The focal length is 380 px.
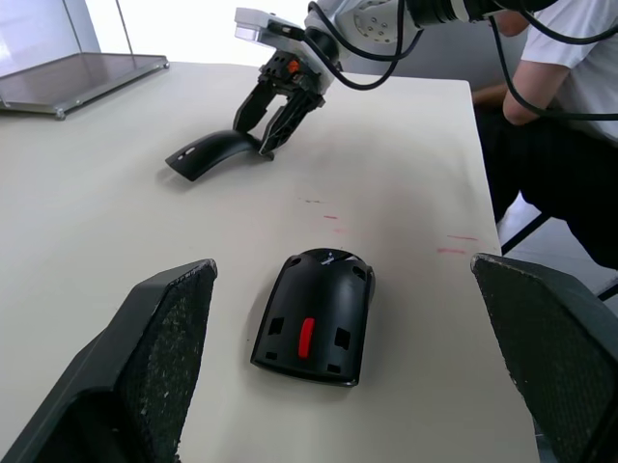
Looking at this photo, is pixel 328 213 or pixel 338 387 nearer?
pixel 338 387

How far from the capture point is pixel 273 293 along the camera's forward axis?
0.226 m

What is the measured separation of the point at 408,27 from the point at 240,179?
0.217 meters

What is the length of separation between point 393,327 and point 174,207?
222 millimetres

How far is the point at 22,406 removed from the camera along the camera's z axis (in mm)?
193

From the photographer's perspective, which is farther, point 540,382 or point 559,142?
point 559,142

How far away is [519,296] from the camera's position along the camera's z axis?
81 millimetres

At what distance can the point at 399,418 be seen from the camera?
7.22 inches

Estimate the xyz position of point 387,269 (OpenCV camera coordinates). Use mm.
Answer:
(54, 27, 271)

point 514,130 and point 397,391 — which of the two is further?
point 514,130

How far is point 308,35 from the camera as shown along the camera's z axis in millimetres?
372

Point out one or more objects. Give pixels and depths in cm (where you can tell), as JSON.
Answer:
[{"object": "glass-and-metal shelf", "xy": [78, 69]}, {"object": "pale beige table", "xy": [106, 183], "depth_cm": 38.7}, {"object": "white shirt", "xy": [570, 58], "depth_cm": 73.7}, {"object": "glossy black arched mouse cover", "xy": [214, 152], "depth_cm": 39.2}]

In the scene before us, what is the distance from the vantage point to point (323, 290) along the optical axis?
21.1 centimetres

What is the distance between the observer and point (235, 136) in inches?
16.15

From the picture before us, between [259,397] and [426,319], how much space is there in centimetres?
10.8

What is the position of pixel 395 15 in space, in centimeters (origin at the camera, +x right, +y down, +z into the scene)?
(7.8, -20.1, 35.4)

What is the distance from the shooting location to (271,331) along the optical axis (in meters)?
0.203

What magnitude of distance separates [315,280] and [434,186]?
0.653 feet
